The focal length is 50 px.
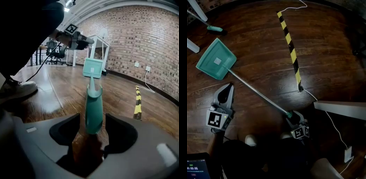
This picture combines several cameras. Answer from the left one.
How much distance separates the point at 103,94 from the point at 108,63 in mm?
1311

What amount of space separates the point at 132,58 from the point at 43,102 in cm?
151.1

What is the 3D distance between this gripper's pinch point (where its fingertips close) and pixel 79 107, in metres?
0.10

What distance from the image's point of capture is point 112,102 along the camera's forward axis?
0.25 meters

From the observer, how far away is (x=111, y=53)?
115.0 cm

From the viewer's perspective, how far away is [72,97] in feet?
0.82

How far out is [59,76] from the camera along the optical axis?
0.52 metres

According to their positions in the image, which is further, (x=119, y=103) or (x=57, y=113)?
(x=119, y=103)

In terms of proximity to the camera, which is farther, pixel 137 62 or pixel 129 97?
pixel 137 62

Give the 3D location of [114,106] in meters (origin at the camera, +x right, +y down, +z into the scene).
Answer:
(0.117, 0.080, 0.226)

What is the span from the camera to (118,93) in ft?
1.14

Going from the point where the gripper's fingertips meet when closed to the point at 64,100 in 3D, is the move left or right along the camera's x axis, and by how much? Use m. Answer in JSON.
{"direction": "left", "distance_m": 0.106}

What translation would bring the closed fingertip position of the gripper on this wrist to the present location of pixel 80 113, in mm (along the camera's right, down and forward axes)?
(-27, 33, 66)

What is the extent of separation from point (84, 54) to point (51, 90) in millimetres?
2111

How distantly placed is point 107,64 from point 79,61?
4.557 feet

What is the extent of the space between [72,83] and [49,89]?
17.0 cm

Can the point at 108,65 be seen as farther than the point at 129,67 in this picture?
Yes

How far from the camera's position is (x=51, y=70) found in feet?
2.40

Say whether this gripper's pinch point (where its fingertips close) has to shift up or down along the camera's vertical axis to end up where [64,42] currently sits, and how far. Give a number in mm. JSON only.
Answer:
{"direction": "up", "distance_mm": 343}

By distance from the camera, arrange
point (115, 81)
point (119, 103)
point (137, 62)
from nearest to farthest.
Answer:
point (119, 103), point (115, 81), point (137, 62)

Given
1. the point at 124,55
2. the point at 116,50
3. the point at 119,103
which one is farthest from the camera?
the point at 116,50

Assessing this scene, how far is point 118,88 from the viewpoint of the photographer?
1.468 feet

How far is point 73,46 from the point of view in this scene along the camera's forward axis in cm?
26.3

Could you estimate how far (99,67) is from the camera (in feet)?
2.05

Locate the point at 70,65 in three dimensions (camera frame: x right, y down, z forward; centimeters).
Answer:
(-67.0, -83.4, 170.2)

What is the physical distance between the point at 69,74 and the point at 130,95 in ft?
2.29

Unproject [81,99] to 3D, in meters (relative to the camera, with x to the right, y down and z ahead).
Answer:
(-0.037, 0.047, 0.244)
